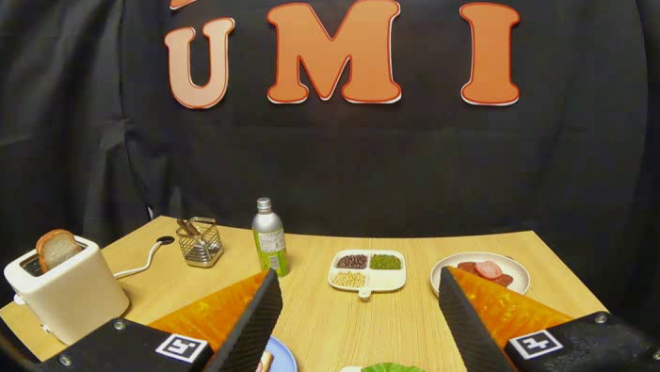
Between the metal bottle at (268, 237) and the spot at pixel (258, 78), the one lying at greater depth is the spot at pixel (258, 78).
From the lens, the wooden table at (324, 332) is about 49 cm away.
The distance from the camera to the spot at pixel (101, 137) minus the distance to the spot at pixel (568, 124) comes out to 32 cm.
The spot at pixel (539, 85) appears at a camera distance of 63 cm.
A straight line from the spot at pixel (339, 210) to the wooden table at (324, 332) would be 48 cm long.
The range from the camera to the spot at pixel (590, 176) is 66 cm.
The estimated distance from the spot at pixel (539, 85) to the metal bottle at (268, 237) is 78 cm.
